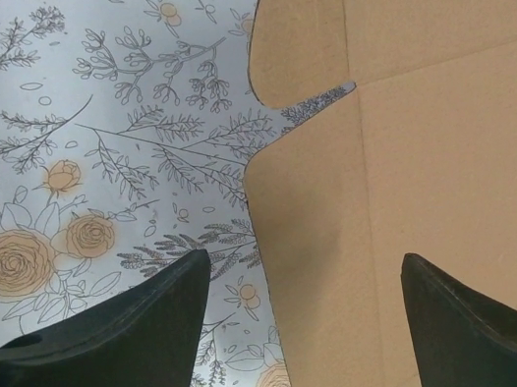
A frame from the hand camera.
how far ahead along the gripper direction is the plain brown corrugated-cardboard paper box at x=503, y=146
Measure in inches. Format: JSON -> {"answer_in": 3.3}
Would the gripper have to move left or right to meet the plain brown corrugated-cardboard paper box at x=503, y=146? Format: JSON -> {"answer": "right"}
